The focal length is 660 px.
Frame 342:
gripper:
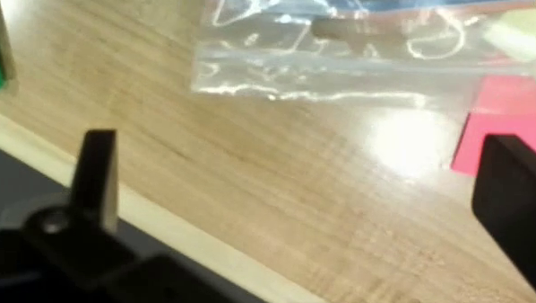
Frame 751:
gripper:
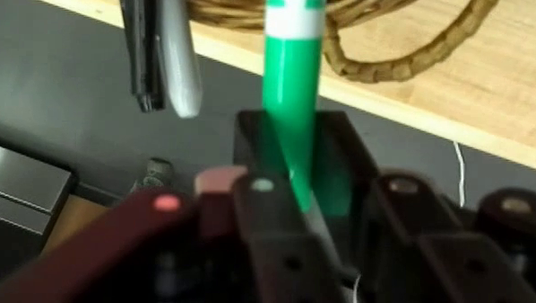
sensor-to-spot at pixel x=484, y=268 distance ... 10.2cm
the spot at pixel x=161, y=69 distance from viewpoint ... 20.2cm
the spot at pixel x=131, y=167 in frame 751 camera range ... 235.1cm
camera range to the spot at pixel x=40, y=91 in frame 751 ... 210.2cm
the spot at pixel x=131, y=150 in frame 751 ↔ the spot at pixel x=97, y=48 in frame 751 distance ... 48.7cm
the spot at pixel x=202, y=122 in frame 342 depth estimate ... 30.1cm
